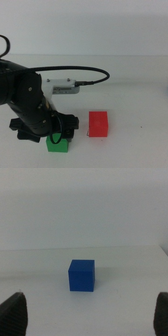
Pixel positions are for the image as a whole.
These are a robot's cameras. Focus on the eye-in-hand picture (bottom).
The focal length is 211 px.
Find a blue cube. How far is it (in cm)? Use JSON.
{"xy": [81, 275], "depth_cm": 42.4}
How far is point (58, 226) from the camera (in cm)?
63.1
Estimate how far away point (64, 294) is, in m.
0.439
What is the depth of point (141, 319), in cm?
36.2
